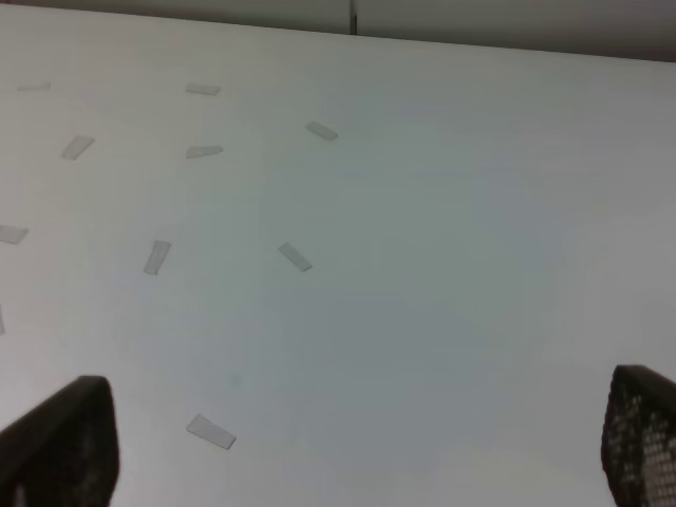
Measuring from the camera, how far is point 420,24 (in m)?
0.685

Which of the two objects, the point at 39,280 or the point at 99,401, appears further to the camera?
the point at 39,280

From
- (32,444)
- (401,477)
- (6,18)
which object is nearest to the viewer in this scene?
(32,444)

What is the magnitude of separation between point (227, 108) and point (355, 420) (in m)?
0.346

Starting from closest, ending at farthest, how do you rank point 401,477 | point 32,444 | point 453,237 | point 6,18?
point 32,444 < point 401,477 < point 453,237 < point 6,18

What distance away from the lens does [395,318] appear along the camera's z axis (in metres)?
0.442

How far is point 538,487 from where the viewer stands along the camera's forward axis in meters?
0.360

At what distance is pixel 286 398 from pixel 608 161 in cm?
34.6

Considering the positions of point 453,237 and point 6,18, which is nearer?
point 453,237

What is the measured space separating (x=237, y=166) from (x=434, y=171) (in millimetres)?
169

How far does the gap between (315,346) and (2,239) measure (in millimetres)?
263

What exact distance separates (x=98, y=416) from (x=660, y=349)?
395 mm

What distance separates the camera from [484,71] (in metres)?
0.647

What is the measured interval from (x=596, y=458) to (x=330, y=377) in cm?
16.2

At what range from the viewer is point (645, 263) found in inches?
18.60

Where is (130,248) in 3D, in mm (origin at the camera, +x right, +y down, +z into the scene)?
(-159, -4, 490)

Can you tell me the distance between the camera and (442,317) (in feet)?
1.450

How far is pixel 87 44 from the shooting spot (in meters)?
0.687

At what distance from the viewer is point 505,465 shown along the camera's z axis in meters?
0.370

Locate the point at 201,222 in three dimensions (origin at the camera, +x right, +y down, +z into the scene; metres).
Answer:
(-0.110, -0.025, 0.508)

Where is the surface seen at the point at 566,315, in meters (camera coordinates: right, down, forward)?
(0.154, 0.042, 0.441)

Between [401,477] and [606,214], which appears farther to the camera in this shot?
[606,214]

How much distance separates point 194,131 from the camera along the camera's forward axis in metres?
0.587
